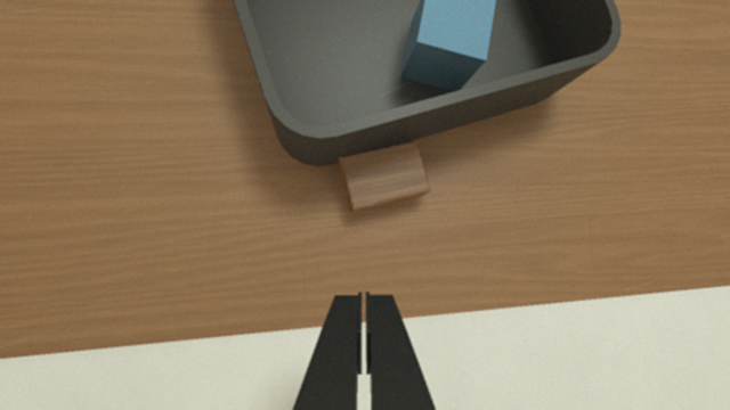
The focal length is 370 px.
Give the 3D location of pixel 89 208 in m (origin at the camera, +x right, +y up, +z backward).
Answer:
(-0.143, -0.002, -0.193)

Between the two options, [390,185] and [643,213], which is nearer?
[390,185]

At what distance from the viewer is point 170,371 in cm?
18.8

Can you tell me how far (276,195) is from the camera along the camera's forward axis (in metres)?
0.207

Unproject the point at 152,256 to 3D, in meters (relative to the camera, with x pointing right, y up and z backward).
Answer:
(-0.111, -0.027, -0.193)

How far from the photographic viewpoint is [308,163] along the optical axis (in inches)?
8.19

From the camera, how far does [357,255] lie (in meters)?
0.208

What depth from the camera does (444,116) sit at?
19.2 cm

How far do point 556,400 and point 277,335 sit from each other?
0.162 metres

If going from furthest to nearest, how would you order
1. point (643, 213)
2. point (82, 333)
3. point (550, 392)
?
point (643, 213)
point (550, 392)
point (82, 333)

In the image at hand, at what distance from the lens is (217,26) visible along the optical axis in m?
0.216

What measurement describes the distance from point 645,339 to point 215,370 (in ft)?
0.820

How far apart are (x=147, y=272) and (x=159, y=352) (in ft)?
0.134

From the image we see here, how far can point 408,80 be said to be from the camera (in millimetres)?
224

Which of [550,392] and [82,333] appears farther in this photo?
[550,392]

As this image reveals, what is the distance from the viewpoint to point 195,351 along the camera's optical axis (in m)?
0.191

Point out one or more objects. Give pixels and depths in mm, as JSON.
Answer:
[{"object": "cube", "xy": [447, 41], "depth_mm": 190}, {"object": "block", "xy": [383, 177], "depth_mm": 199}]

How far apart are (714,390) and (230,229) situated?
305 mm
